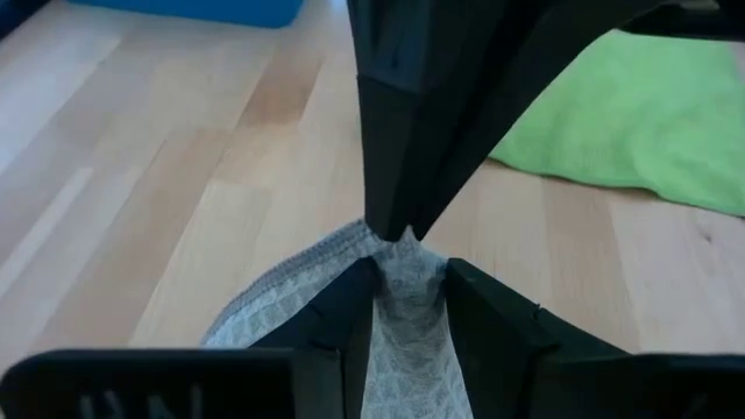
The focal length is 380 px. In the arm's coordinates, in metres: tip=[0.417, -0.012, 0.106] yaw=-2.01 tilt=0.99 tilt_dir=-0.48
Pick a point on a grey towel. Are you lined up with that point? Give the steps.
Grey towel: pixel (414, 389)
Going straight down, the gripper lands at: (410, 278)
Error right in the picture ≈ 0.004 m
Error up in the picture ≈ -0.023 m
Picture right, in the arm's axes = (cos(yaw), sin(yaw)) = (cos(-2.01), sin(-2.01)) = (-0.425, -0.905)
Picture up, in the arm's axes = (-sin(yaw), cos(yaw)) = (0.905, -0.425)
Move = error right * picture right + error up * picture up = 0.004 * (-0.425, -0.905) + (-0.023) * (0.905, -0.425) = (-0.023, 0.006) m
Target = tip + move = (0.417, -0.012) + (-0.023, 0.006) = (0.394, -0.006) m
Distance to move = sqrt((-0.023)^2 + 0.006^2) = 0.024 m
Lined up (within 0.02 m)? 0.024 >= 0.02, so no
